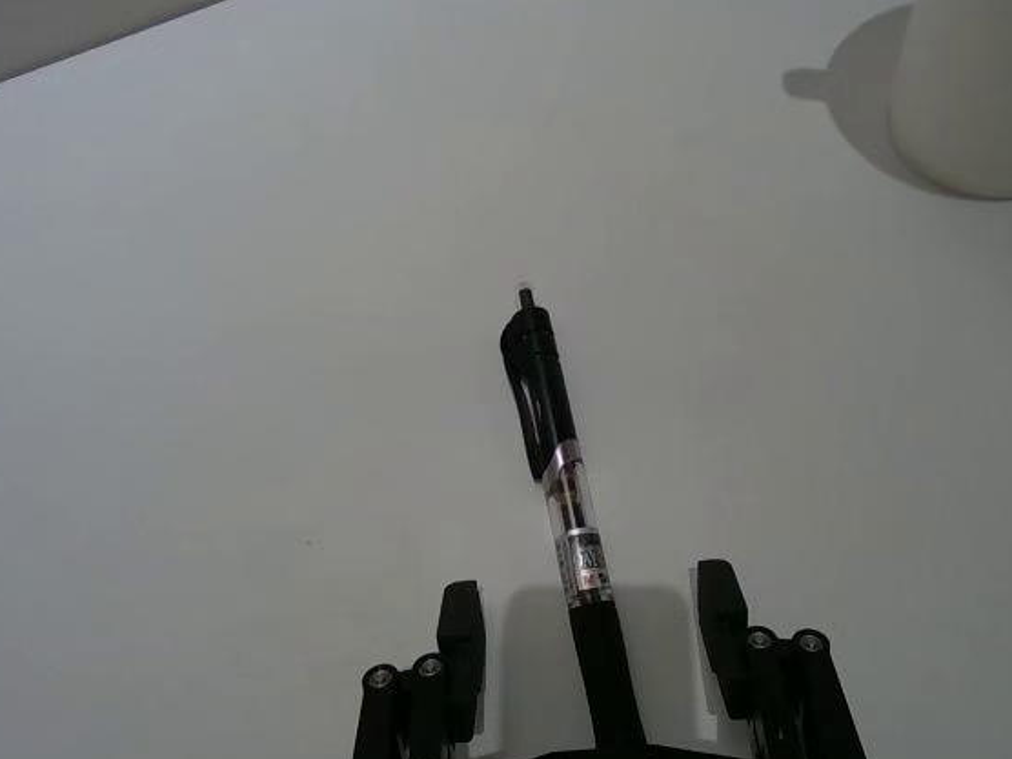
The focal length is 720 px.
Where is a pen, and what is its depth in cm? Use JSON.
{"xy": [526, 339], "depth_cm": 19.7}
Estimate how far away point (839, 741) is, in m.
0.132
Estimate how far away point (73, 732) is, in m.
0.166
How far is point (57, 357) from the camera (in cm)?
20.8
